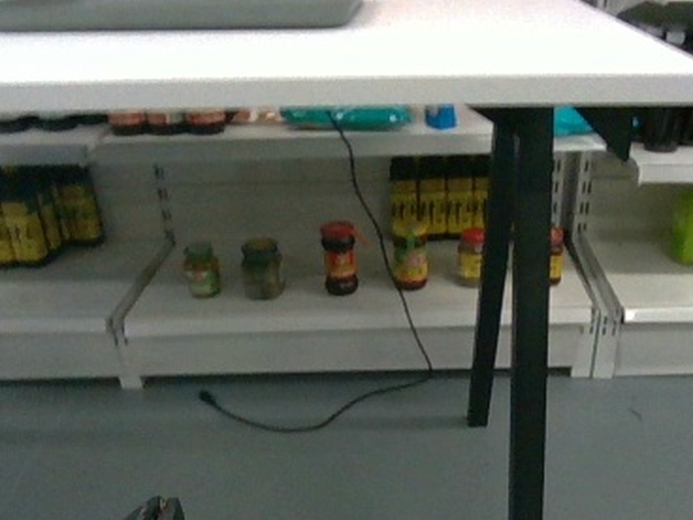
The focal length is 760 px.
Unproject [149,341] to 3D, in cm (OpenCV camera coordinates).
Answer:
(-37.7, 16.1, 149.1)

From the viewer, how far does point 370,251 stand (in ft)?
5.599

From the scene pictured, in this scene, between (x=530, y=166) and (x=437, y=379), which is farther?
(x=437, y=379)

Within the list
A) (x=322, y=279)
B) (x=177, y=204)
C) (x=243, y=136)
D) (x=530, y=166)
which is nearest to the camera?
(x=530, y=166)

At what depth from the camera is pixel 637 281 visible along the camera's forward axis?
149.9 cm

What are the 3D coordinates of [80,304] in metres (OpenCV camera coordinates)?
(-0.521, 0.090, 1.538)

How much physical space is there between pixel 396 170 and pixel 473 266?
32.5 cm

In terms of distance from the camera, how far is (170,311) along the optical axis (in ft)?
4.941

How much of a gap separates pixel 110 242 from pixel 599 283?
1.111 m

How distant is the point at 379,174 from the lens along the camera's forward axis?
68.64 inches

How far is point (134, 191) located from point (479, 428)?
0.964 m

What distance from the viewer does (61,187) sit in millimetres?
1746

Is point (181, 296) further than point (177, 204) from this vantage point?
No

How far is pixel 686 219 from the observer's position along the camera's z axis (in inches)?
60.32

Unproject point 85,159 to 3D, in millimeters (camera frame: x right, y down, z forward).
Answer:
(-457, -174, 1411)

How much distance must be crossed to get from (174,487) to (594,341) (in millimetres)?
831

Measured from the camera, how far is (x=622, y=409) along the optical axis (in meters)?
1.387

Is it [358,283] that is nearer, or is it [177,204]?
[358,283]

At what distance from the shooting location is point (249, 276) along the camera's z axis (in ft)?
4.900

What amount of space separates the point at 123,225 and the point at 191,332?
0.475 metres

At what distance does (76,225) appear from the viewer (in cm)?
178.2

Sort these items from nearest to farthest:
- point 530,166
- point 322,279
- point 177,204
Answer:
point 530,166 < point 322,279 < point 177,204

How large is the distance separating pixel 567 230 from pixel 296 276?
0.673 m
